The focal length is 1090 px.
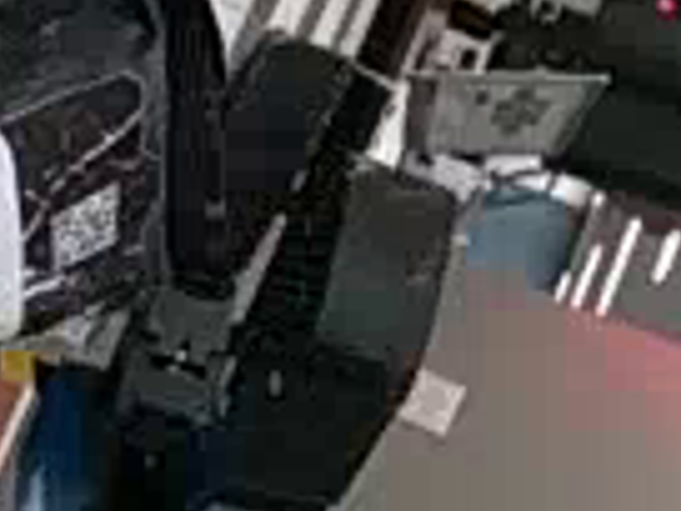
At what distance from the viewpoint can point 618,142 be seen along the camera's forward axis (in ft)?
6.424

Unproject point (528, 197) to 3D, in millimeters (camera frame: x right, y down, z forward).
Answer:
(1356, -439, 8420)

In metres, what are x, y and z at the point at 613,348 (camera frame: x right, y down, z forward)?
(0.618, 0.213, 2.659)

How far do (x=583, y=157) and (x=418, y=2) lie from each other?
0.621m

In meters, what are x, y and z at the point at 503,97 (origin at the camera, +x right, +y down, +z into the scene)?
(0.213, -0.216, 1.519)

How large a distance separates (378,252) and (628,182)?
6.007ft

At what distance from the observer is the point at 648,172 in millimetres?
1961

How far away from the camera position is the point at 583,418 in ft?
8.577

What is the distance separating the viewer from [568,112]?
153.9 centimetres

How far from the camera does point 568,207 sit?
27.500 ft

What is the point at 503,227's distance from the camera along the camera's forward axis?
27.446ft

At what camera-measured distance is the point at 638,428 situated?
2.598 metres

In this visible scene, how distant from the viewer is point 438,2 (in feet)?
5.143

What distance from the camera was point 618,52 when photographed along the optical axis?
1930mm
